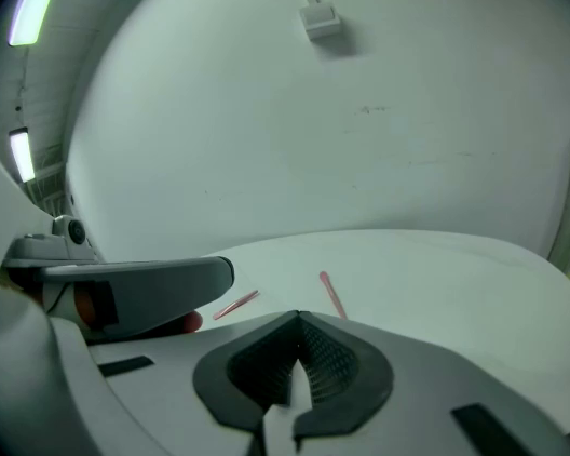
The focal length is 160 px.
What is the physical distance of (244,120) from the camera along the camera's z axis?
0.44m

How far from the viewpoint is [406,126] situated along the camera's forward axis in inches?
12.54

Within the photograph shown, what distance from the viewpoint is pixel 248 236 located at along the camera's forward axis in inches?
24.42

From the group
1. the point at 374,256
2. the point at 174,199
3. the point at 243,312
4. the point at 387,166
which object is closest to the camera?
the point at 243,312

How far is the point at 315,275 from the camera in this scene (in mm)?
343

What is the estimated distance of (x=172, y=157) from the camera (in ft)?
1.92

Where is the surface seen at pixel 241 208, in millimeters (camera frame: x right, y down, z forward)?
(-157, -72, 580)

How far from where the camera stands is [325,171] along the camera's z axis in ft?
1.44

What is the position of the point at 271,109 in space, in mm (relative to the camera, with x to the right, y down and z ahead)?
(-44, -332, 408)

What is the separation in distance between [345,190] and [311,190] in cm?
10.1

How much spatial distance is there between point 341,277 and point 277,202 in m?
0.31

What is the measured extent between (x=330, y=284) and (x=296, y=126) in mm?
409

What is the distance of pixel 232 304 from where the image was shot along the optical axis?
32.0 cm

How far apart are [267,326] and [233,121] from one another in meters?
0.55

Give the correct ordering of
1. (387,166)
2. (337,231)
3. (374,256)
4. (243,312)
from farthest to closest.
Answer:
1. (337,231)
2. (387,166)
3. (374,256)
4. (243,312)

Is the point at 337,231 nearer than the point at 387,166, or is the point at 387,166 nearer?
the point at 387,166

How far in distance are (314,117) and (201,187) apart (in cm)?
47.4

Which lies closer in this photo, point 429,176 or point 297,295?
point 297,295

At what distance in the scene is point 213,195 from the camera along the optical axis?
1.956 feet

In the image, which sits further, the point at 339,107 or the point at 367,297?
the point at 339,107

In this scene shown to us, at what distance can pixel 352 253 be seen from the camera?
372 mm

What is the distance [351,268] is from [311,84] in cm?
47.1

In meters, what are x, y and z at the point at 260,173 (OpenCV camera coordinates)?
(-0.078, -0.171, 0.503)
